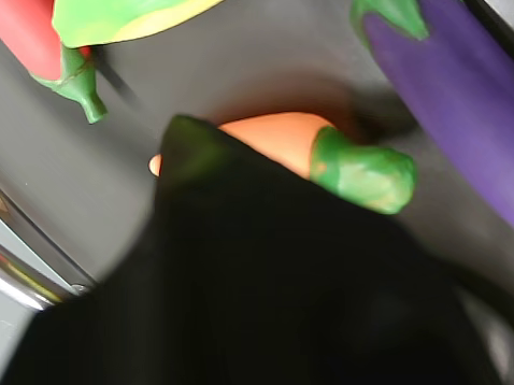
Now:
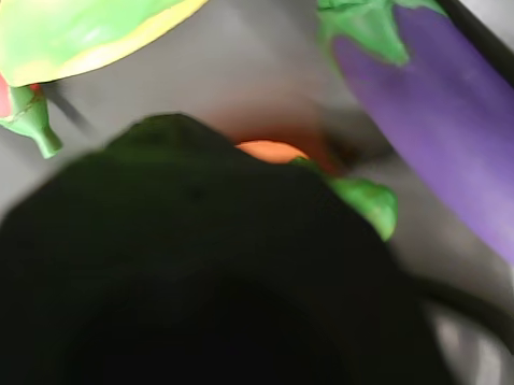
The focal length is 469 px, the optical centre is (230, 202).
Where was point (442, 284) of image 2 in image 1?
[457, 265]
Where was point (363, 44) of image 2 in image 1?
[390, 20]
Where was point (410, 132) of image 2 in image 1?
[428, 101]
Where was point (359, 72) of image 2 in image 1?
[386, 45]
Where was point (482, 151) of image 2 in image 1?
[492, 119]
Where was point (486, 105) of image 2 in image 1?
[496, 80]
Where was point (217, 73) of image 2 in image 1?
[259, 48]
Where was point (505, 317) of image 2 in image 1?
out of view
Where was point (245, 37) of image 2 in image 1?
[286, 15]
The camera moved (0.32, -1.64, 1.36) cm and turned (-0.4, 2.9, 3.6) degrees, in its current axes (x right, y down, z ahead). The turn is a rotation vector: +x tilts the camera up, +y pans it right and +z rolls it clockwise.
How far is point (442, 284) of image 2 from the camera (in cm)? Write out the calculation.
Match in image 1: (457, 265)
Lens distortion: too large to triangulate
Estimated depth ≈ 20.4 cm
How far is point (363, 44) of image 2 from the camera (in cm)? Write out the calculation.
Match in image 1: (390, 20)
Lens distortion: too large to triangulate
Estimated depth ≈ 10.6 cm
